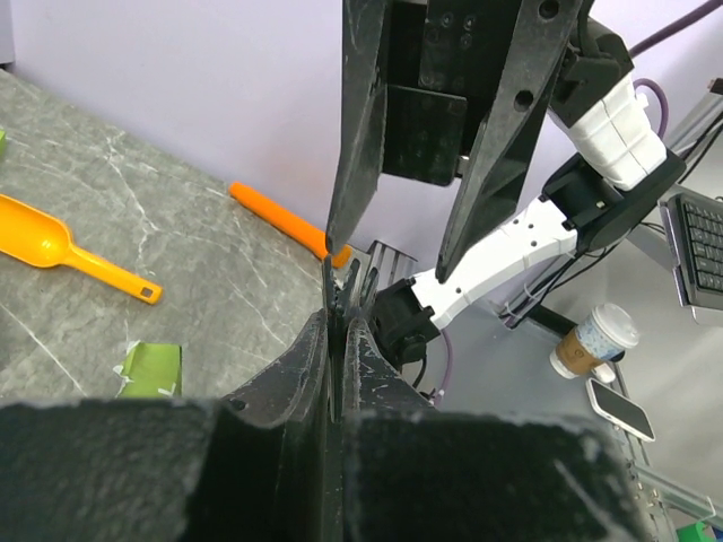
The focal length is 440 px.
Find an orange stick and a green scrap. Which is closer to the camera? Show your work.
Orange stick: at (289, 220), depth ≈ 74.4 cm
Green scrap: at (146, 367), depth ≈ 30.2 cm
Comparison: 30.2 < 74.4
Answer: green scrap
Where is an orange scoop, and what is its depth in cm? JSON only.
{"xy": [45, 243], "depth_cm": 50.8}
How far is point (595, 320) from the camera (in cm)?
75.2
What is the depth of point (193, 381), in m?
0.508
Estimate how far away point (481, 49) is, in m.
0.193
